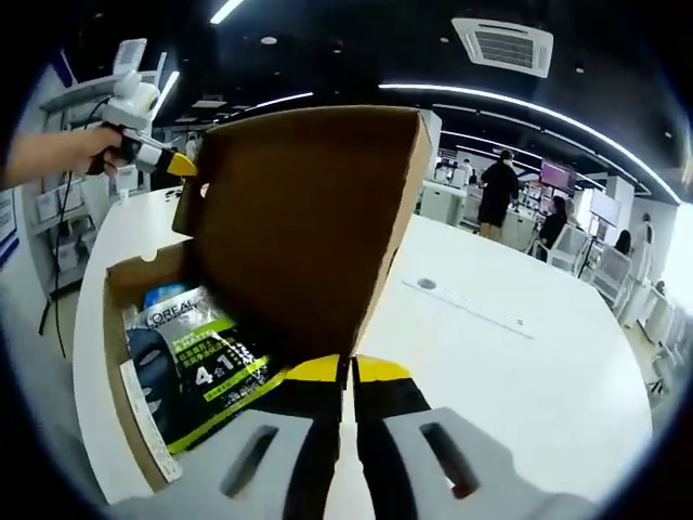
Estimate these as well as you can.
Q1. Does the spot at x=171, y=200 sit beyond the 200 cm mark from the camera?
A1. no

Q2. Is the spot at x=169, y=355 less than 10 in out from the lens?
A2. yes

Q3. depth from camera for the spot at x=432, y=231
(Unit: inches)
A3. roughly 31.4 in

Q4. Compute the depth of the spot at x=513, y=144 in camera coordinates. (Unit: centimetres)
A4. roughly 428.2 cm

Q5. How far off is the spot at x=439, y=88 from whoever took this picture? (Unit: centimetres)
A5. roughly 291.1 cm

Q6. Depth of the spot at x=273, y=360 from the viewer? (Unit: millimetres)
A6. roughly 156 mm

